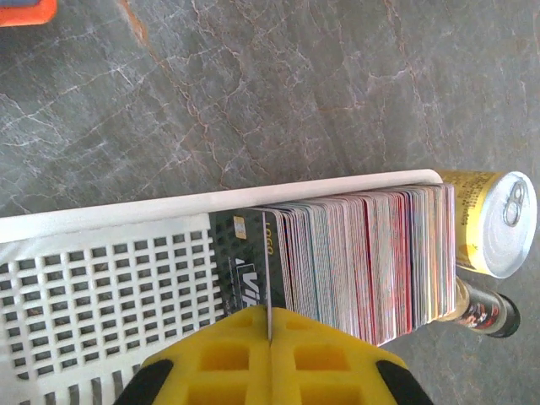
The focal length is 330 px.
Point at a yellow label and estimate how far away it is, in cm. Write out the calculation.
Position in the image: (473, 186)
Edges: (460, 266), (470, 171)
Span in pixels = √((470 − 460)² + (266 − 171)²) = 96 px
Real span ≈ 6.8 cm
Depth = focal length × real span / span in pixels = 330 × 6.8 / 96 = 23.4 cm
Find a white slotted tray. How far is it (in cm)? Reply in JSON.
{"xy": [107, 283], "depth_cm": 16.1}
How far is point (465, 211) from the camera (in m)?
0.22
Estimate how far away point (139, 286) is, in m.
0.17
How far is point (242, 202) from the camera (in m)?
0.15
